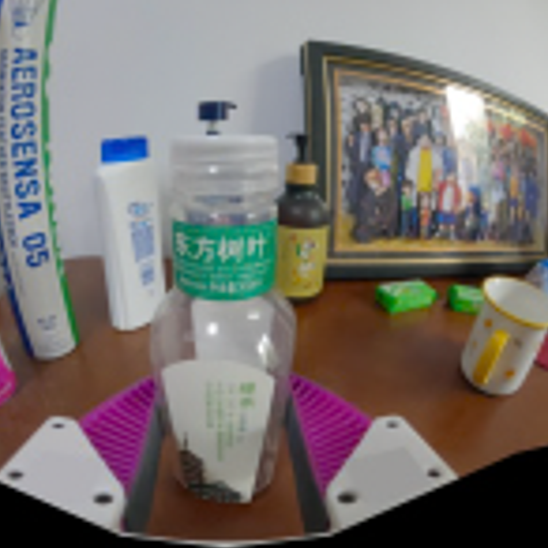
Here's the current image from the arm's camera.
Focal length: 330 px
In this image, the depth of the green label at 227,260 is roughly 10.1 centimetres.
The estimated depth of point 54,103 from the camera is 39.2 centimetres.
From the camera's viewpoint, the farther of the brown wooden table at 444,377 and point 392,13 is point 392,13.
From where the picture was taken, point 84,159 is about 43.9 centimetres away.
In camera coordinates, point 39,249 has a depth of 22.4 centimetres.
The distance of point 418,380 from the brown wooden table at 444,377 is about 3.2 centimetres.
